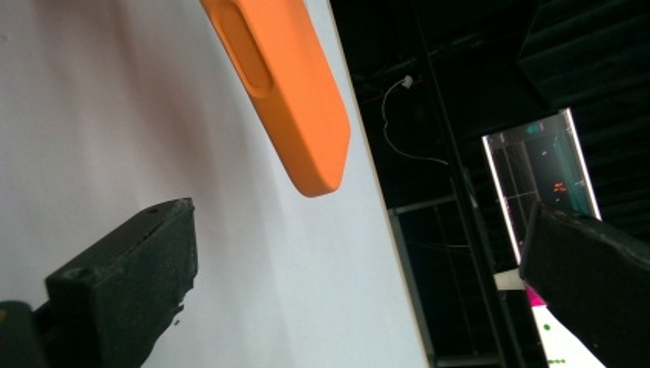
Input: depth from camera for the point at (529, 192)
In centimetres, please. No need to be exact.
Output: 126 centimetres.
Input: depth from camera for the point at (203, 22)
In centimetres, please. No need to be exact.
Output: 20 centimetres.
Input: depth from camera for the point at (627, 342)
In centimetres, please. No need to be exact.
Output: 6 centimetres.
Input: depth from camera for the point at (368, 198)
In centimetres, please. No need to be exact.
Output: 39 centimetres.
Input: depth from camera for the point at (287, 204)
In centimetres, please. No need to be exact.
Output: 23 centimetres.
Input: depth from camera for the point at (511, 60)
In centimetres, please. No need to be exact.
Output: 142 centimetres.
